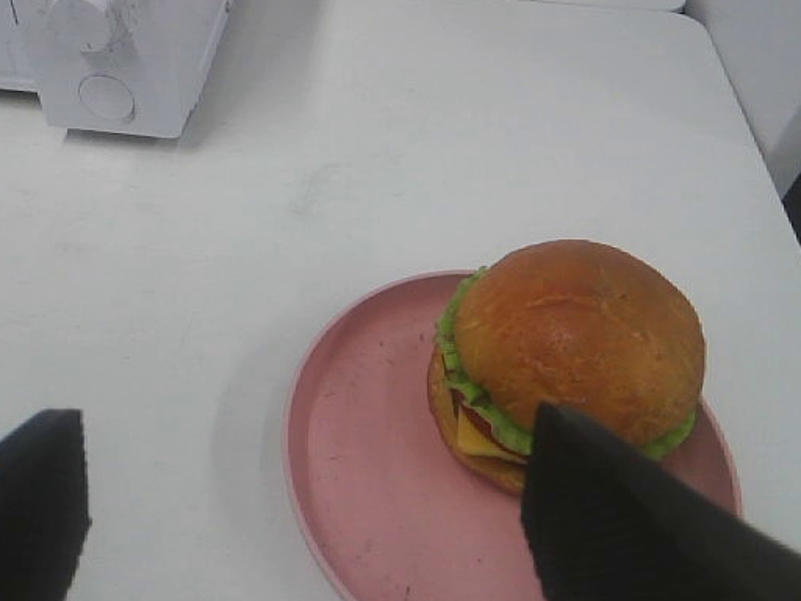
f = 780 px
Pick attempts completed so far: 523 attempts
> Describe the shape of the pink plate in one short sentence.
The pink plate is round.
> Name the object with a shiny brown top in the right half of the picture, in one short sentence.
It is a burger, possibly a toy one, with lettuce and cheese.
> Check: the burger at [573, 348] lies to the left of the end effector?
No
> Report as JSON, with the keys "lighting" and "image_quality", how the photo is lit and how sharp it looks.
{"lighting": "bright and even", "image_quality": "slightly soft"}
> how to center the jaws on the round pink plate at [384, 465]? left or right, up or down, how much
(Unit: cm)
Right by 4.3 cm, then down by 15.8 cm
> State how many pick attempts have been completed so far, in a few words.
523 attempts
